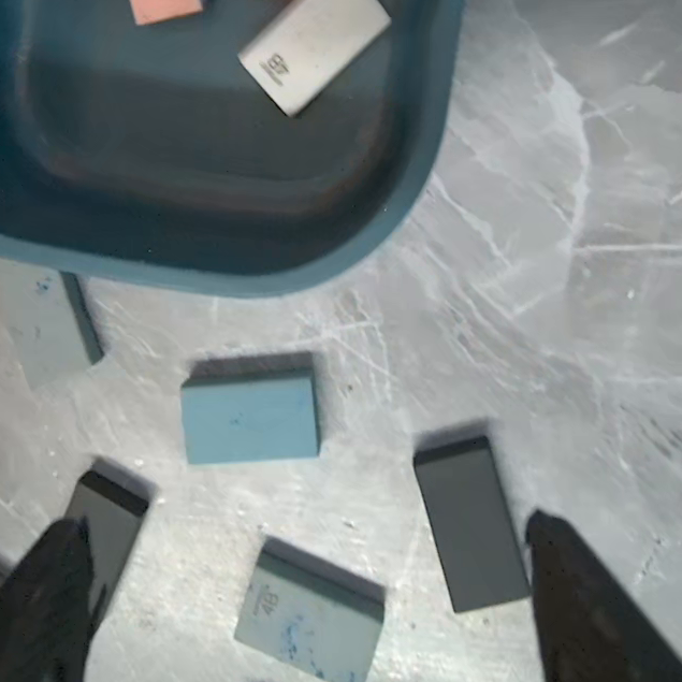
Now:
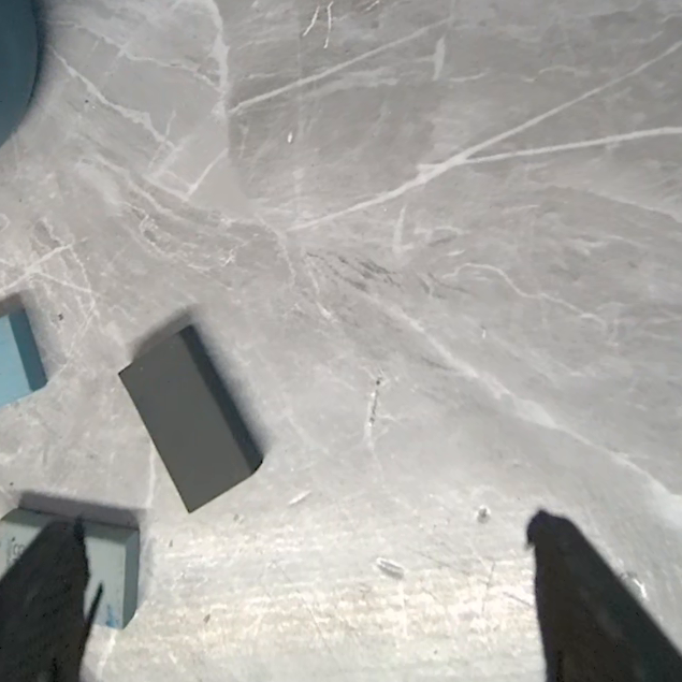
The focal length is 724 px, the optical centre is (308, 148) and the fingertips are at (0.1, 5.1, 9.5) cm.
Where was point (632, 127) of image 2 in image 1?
out of view
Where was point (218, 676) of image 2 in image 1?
out of view
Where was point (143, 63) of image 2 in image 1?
[497, 175]
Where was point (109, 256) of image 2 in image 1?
[415, 346]
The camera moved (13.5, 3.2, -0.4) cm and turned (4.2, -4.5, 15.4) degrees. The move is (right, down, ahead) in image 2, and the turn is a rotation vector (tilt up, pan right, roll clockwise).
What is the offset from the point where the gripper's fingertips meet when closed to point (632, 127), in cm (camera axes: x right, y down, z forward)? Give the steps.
Match in image 1: out of view, so can't triangulate
Depth ≈ 19.8 cm
Right of the camera = (x - centre x) · depth / focal length = (632 - 308) · 19.8 / 724 = 8.9 cm
Down from the camera = (y - centre y) · depth / focal length = (127 - 148) · 19.8 / 724 = -0.6 cm
Offset = (right, down, depth) - fingertips = (8.9, -0.6, 19.8) - (0.1, 5.1, 9.5) = (8.8, -5.7, 10.3) cm
Between the fingers? no
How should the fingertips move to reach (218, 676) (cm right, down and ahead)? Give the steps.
Match in image 1: out of view, so can't triangulate
Depth ≈ 22.0 cm
Right of the camera ≈ -2.7 cm
Down from the camera ≈ 15.0 cm
Offset = (right, down, depth) - fingertips = (-2.7, 15.0, 22.0) - (0.1, 5.1, 9.5) = (-2.8, 9.9, 12.5) cm
Between the fingers? no
